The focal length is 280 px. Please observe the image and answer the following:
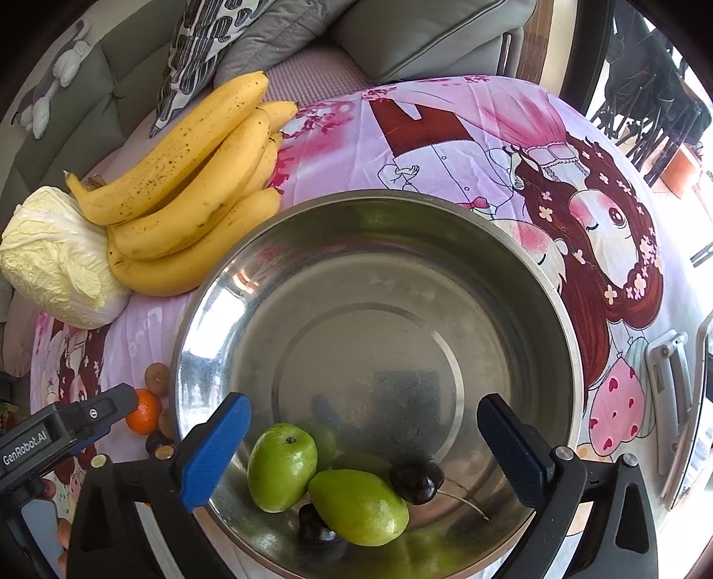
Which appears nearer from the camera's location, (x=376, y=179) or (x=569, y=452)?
(x=569, y=452)

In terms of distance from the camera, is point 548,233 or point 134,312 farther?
point 134,312

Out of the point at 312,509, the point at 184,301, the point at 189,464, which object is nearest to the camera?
the point at 189,464

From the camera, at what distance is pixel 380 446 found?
0.464ft

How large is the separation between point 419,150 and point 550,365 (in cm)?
19.4

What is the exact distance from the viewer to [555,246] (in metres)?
0.15

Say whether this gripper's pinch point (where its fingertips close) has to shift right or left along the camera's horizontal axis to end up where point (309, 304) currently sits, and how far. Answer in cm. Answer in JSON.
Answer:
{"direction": "left", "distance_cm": 3.5}

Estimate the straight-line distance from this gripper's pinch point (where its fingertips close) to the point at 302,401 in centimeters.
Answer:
4.8

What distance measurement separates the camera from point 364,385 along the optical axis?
15.4cm

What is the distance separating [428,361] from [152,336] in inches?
8.85

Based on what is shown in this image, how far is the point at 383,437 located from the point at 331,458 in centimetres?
3.3

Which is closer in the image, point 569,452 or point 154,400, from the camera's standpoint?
point 569,452

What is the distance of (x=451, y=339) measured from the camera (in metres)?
0.15

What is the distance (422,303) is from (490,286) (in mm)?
42

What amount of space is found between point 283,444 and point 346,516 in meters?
0.05

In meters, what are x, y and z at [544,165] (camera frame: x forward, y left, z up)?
(0.175, -0.162, 0.132)

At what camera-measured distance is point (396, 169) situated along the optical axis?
19.8cm

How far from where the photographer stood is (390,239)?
165 millimetres

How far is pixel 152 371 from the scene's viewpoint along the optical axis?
0.16 m

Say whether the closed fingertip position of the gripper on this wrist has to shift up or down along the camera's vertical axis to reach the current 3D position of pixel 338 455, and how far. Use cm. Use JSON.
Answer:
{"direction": "down", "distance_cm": 4.6}

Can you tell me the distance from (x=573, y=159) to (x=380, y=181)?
0.637ft

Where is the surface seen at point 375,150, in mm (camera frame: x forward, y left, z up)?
(209, -13, 143)

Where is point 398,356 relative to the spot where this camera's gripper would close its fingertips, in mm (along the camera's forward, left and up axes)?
(26, -20, 12)

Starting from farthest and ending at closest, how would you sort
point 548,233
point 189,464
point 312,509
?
point 548,233 > point 312,509 > point 189,464

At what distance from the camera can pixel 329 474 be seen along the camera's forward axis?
0.395 feet

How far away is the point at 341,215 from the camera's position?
15.8cm

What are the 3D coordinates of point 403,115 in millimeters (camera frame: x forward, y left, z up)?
(222, -43, 202)
